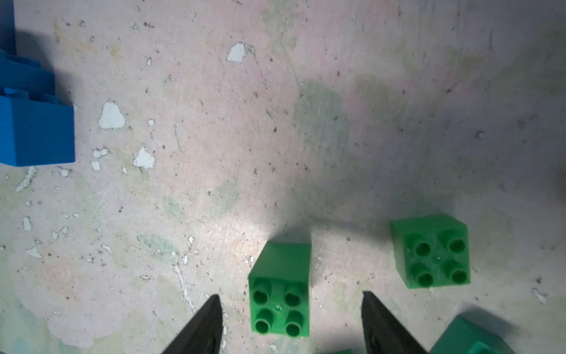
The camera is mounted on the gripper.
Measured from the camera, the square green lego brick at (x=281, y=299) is 11cm away.
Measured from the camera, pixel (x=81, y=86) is 15cm away.
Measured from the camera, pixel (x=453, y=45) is 11cm away.
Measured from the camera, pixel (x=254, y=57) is 13cm away.
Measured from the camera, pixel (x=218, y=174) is 14cm away.
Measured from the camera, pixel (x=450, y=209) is 12cm away.
